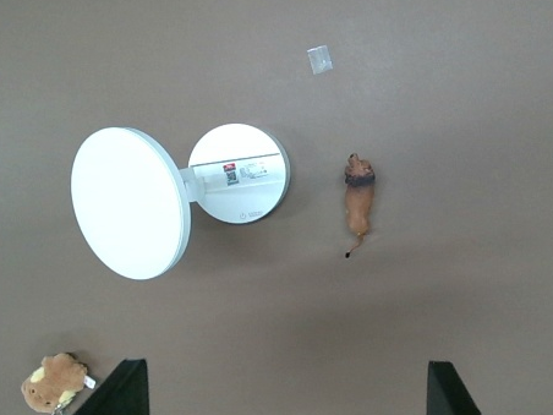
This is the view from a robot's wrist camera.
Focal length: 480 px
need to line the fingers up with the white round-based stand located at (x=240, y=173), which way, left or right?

Left.

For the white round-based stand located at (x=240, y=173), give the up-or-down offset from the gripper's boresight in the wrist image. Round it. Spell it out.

Five centimetres up.

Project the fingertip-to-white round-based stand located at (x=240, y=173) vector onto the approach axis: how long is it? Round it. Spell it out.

Forty centimetres.

